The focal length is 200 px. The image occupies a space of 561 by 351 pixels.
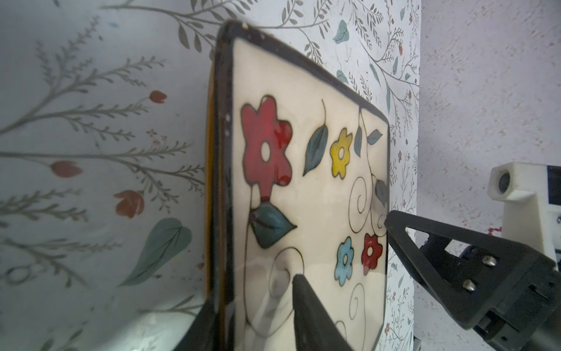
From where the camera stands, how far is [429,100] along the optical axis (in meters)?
0.402

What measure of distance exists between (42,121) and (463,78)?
0.557 m

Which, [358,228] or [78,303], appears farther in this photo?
[358,228]

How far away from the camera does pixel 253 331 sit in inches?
3.22

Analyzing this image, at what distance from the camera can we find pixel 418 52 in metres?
0.353

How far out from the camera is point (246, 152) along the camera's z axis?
74 mm

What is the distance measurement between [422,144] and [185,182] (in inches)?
19.53

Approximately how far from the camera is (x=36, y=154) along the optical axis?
0.227 ft

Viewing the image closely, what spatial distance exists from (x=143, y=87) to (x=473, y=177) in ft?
1.717

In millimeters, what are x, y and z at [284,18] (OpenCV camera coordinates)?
(15, -105, 142)

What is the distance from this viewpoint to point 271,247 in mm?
90

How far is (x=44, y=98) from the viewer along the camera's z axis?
0.070 m

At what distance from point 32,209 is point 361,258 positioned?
0.198 metres

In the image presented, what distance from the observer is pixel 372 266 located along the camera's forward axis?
0.181 meters

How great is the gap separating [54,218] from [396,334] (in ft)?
1.525

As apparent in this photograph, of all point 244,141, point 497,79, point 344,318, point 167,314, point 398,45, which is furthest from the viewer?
point 497,79

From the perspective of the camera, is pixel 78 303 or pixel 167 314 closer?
pixel 78 303

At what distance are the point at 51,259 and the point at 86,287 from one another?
0.016 m

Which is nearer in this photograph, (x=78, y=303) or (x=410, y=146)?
(x=78, y=303)

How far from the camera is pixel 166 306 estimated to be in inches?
3.86

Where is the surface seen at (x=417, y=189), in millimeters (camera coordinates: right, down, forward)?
(337, 33, 429)

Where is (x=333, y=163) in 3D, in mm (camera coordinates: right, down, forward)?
(46, -7, 131)

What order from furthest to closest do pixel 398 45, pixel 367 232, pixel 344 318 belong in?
1. pixel 398 45
2. pixel 367 232
3. pixel 344 318
